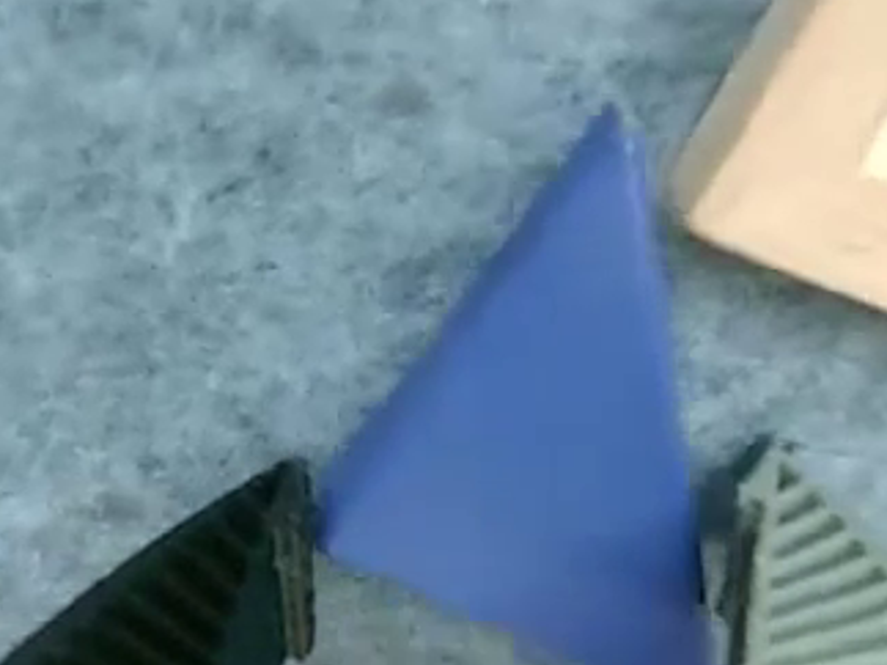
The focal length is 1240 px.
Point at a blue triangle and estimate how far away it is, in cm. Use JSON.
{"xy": [512, 485], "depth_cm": 11.3}
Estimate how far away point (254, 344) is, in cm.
11.1
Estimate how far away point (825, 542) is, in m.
0.106
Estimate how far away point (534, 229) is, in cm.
10.3
